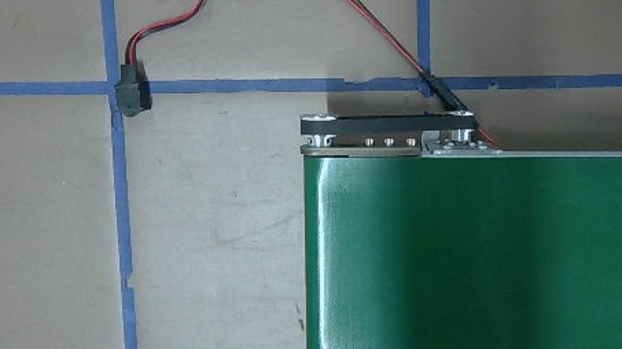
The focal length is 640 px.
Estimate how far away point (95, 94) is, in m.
0.49
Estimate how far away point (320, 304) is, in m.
0.44
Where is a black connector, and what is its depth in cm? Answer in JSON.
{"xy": [133, 88], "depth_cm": 47.2}
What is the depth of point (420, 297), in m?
0.44
